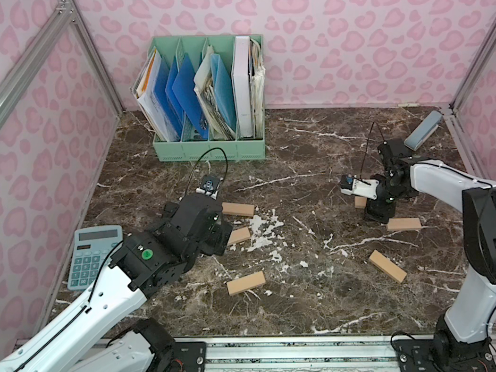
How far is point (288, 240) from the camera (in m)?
0.928
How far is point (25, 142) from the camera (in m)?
0.823
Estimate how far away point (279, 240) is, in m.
0.928
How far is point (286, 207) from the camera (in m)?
0.990
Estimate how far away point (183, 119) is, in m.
1.084
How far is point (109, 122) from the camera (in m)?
1.232
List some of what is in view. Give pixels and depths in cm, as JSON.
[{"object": "green file organizer", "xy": [197, 97], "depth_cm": 97.2}, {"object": "white folder in organizer", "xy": [242, 83], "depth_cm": 96.1}, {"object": "wooden block", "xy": [256, 280], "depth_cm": 85.8}, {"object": "blue folders in organizer", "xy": [179, 97], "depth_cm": 100.8}]
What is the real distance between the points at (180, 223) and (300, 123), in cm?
71.4
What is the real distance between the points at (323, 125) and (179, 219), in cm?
72.8
